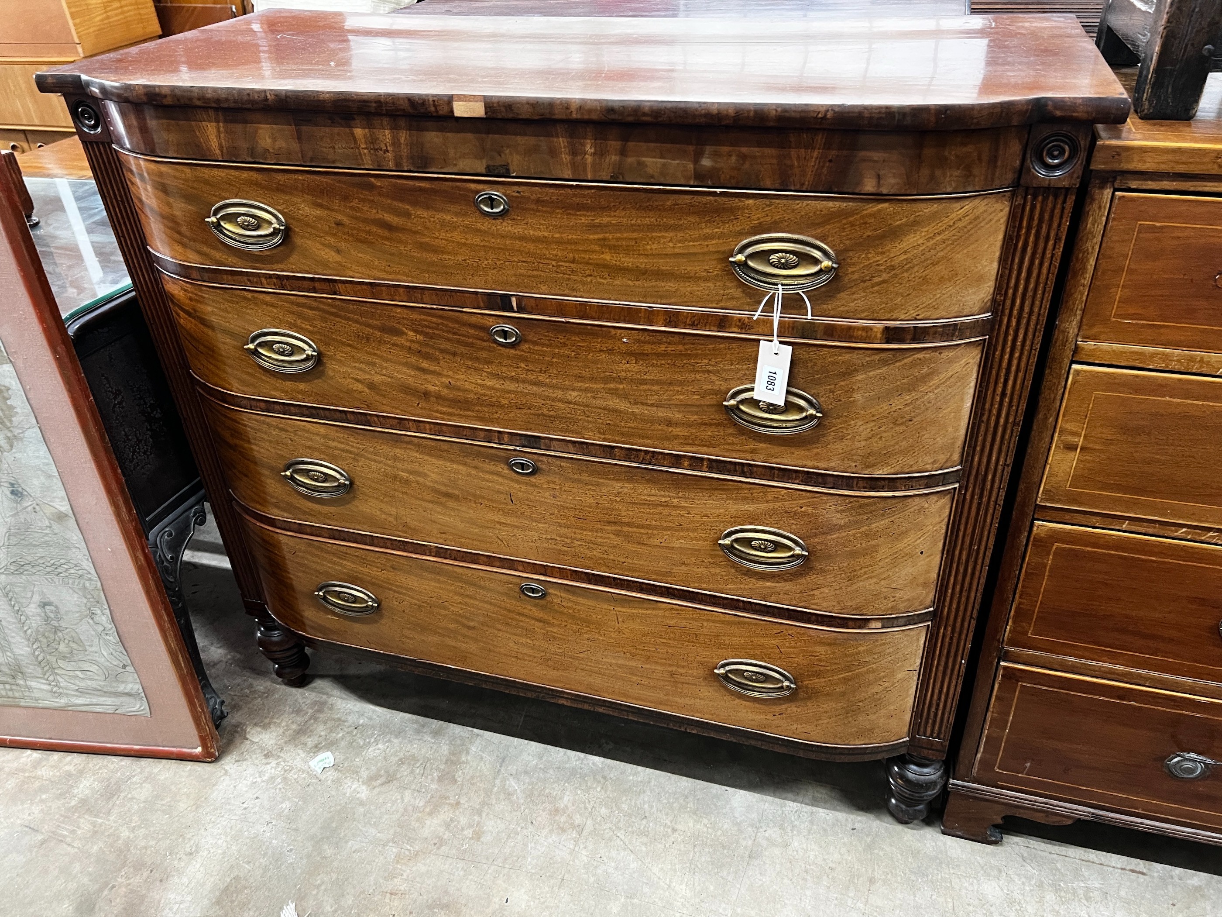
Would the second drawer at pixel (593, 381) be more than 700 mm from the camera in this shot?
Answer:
yes
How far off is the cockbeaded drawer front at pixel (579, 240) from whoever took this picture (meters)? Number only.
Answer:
1.446
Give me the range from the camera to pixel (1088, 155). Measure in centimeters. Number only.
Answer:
130.7
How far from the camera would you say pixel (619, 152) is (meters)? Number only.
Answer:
1.380
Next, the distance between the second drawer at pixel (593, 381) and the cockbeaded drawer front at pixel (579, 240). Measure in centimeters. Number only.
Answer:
18.3
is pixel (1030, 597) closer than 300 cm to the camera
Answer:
yes
